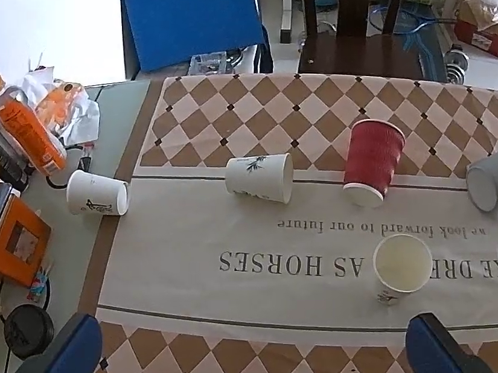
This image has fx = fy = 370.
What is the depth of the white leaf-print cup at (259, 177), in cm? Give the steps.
Real size ≈ 6.1 cm
Endpoints: (259, 156), (259, 198)
Size in pixels = 198 − 156 = 42 px
Distance = focal length × real size ÷ size in pixels = 370 × 6.1 ÷ 42 = 53.7 cm
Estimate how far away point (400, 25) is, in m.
1.690
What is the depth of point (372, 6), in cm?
181.4
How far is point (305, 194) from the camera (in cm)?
57.0
